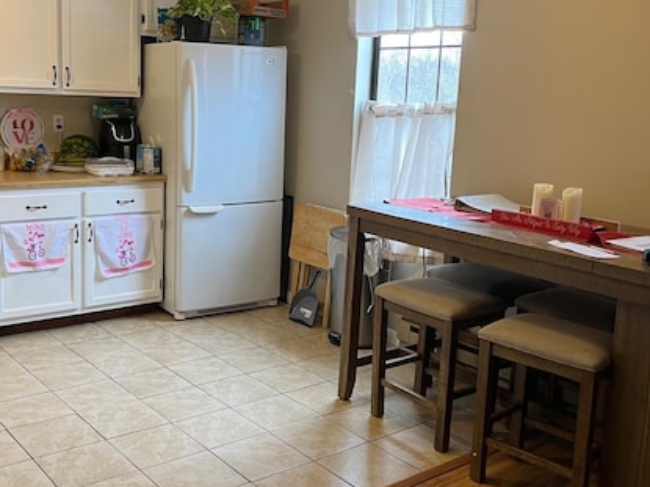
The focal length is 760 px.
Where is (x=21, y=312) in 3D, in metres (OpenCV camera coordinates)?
(-1.68, 0.38, 4.16)

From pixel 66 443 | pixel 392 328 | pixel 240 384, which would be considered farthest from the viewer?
pixel 392 328

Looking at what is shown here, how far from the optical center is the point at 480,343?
2.89 metres

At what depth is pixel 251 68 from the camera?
4.55 meters

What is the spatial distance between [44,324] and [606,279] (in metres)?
3.14

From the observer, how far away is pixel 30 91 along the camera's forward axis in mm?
4284

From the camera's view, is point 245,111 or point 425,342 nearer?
point 425,342

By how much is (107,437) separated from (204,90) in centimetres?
213

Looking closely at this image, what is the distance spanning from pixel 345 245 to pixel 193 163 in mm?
1021

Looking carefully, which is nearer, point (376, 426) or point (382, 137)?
point (376, 426)

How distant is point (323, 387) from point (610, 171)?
1630 millimetres

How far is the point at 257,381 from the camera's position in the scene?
3752mm

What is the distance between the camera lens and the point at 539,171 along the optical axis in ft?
11.7

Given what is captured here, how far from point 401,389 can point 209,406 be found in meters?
0.86

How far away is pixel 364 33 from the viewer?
429cm

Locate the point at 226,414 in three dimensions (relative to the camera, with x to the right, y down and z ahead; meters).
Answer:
(-0.43, 0.75, 3.36)

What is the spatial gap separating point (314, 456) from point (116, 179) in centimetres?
214

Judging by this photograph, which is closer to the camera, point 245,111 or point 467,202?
point 467,202

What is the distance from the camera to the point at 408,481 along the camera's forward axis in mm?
2858

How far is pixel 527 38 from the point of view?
3564mm

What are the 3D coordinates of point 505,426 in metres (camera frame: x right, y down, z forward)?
(0.78, 0.79, 3.38)

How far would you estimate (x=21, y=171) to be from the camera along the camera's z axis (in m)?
4.45

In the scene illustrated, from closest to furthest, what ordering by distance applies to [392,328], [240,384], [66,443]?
[66,443] → [240,384] → [392,328]
